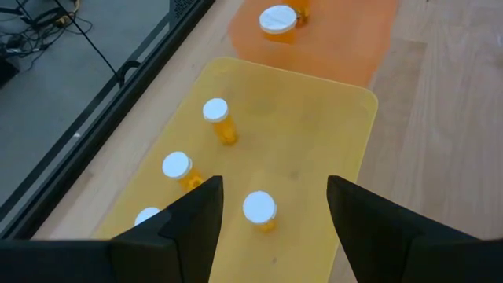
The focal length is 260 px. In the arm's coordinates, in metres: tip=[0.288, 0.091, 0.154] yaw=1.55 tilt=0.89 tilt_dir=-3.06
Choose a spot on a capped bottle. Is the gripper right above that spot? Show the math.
Capped bottle: at (259, 211)
Going straight down, the gripper lands at: (285, 248)
Error right in the image ≈ -0.017 m
Error up in the image ≈ 0.019 m
Image right, in the arm's axes = (cos(yaw), sin(yaw)) = (cos(1.55), sin(1.55)) = (0.021, 1.000)
Image up, in the arm's axes = (-sin(yaw), cos(yaw)) = (-1.000, 0.021)
Move = error right × image right + error up × image up = -0.017 × (0.021, 1.000) + 0.019 × (-1.000, 0.021) = (-0.019, -0.017) m
New position = tip + move = (0.288, 0.091) + (-0.019, -0.017) = (0.269, 0.074) m
Length of the move = √((-0.019)² + (-0.017)²) = 0.025 m
Lined up (within 0.02 m)? 0.025 ≥ 0.02, so no
